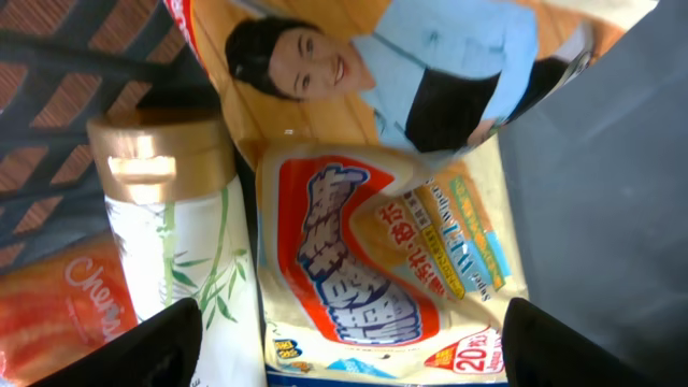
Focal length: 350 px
[request] depth from camera for the spot at 510,37
(in metres)
[reply] 0.087 m
[request] depth from camera for the spot at 553,314
(in metres)
[reply] 0.165 m
[request] depth from camera for the spot at 51,357
(in metres)
[reply] 0.128 m
[request] depth from camera for the spot at 456,177
(in metres)
[reply] 0.133 m
